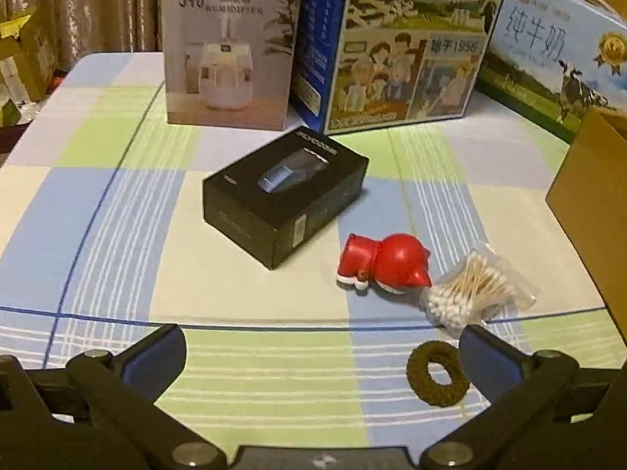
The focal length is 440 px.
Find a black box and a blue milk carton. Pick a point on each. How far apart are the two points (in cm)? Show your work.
Black box: at (286, 195), depth ≈ 34.1 cm
Blue milk carton: at (412, 5), depth ≈ 40.6 cm
Offset across the image ≈ 23.7 cm
Depth offset = 40.6 - 34.1 = 6.5 cm
Total distance = √(offset across the image² + depth offset²) = √(23.7² + 6.5²) = 24.6 cm
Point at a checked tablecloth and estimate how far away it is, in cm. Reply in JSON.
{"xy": [102, 216], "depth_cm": 35.4}
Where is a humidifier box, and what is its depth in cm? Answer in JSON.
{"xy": [233, 40], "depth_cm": 40.0}
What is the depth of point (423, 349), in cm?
29.4
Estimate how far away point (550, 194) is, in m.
0.454
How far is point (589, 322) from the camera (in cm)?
34.1
